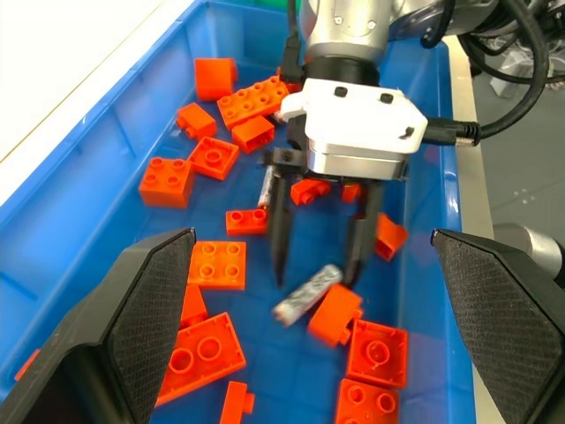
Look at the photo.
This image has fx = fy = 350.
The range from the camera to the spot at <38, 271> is 19.1 centimeters.
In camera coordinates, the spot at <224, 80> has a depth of 29.4 centimeters.
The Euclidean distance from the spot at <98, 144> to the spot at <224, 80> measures 12.3 centimeters.
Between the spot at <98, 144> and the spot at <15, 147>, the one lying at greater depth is the spot at <15, 147>.
